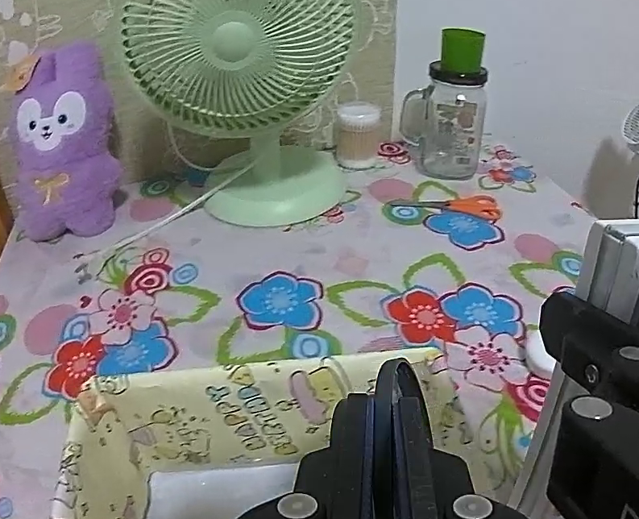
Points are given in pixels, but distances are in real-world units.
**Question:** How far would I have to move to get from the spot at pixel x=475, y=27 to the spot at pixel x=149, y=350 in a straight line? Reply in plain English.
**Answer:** Looks like 0.606 m.

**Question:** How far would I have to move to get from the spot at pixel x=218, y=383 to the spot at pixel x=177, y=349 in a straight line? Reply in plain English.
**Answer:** Looks like 0.160 m.

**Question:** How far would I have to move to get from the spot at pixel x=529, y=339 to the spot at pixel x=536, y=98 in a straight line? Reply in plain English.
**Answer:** Looks like 0.540 m.

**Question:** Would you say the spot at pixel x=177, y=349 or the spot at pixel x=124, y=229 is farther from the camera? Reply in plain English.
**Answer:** The spot at pixel x=124, y=229 is deeper.

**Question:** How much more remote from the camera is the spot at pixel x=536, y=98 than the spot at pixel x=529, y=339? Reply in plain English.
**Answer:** It's 0.377 m farther away.

